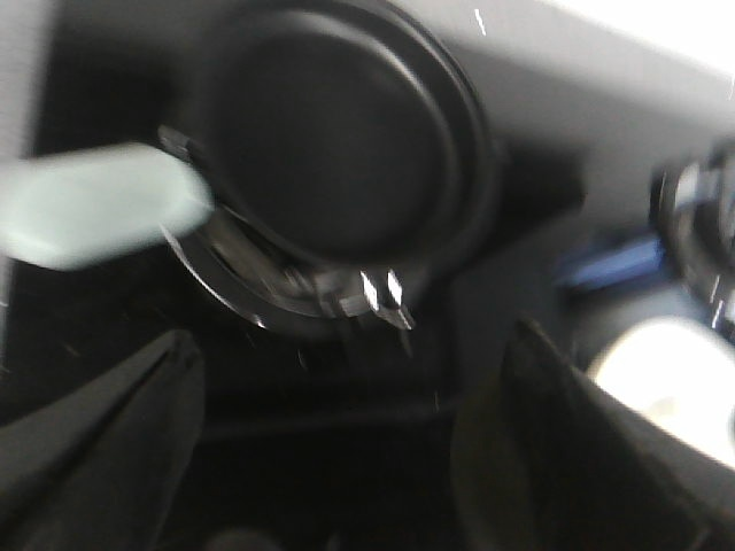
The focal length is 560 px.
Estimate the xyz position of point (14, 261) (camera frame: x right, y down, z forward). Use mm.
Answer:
(-164, 5, 263)

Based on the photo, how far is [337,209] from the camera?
0.274 metres

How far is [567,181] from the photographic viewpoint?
0.468 meters

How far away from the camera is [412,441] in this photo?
0.325m

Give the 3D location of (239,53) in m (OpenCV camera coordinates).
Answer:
(-0.060, -0.091, 0.261)

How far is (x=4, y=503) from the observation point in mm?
60

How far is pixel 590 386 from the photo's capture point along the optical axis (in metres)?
0.091

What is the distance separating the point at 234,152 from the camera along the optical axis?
250mm

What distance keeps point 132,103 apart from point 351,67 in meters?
0.124

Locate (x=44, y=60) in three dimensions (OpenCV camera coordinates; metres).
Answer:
(-0.172, -0.101, 0.302)

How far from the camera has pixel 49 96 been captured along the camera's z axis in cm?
29.6

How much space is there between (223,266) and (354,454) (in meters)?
0.123

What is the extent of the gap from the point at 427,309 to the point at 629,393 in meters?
0.152

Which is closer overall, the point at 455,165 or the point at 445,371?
the point at 455,165

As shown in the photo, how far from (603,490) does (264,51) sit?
246 mm

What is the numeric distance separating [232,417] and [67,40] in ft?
0.730

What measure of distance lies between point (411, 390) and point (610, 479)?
0.263 m

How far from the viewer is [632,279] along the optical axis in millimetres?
460

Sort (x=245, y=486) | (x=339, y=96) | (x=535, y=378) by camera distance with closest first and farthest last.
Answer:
(x=535, y=378) < (x=245, y=486) < (x=339, y=96)

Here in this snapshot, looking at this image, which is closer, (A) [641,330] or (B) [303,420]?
(B) [303,420]

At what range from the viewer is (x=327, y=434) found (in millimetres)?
303

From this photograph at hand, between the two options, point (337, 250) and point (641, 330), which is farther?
point (641, 330)

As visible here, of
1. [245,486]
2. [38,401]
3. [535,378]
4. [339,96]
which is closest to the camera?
[535,378]
